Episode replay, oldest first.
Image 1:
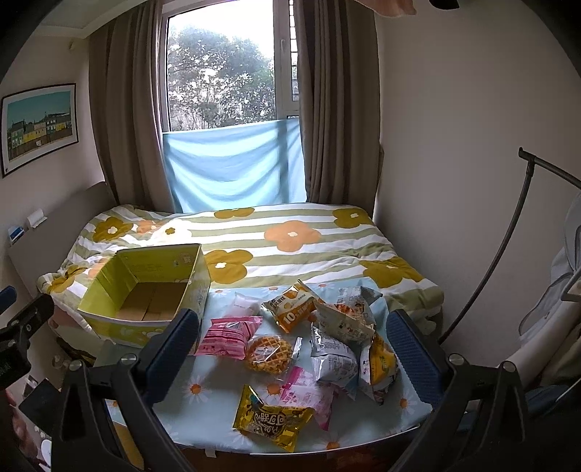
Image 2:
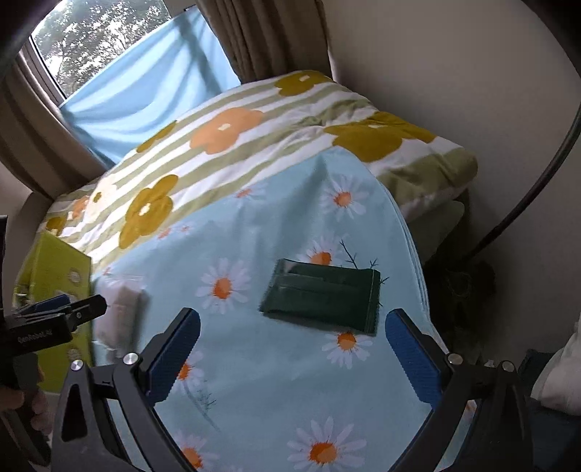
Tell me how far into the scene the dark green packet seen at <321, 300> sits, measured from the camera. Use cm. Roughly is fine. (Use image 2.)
18

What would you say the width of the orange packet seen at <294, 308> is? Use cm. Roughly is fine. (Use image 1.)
11

